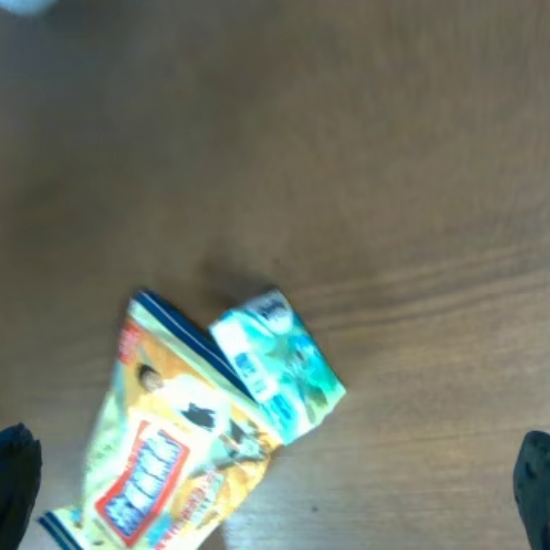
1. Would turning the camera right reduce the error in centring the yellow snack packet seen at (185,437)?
No
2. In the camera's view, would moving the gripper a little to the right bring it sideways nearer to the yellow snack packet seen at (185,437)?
No
